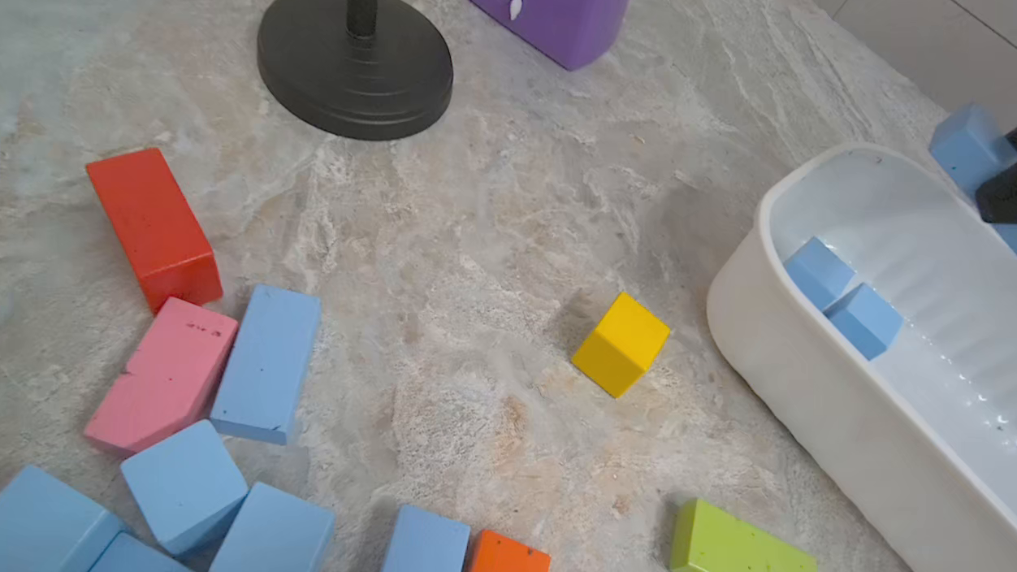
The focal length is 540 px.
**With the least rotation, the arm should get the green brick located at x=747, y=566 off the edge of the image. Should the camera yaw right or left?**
Left.

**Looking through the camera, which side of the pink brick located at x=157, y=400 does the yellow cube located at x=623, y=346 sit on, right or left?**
Right.

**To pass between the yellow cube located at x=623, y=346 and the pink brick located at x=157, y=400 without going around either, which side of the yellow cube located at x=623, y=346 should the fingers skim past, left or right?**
Left.

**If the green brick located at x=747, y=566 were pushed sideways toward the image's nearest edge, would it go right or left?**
Right.

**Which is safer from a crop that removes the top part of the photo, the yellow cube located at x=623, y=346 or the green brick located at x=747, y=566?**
The green brick.

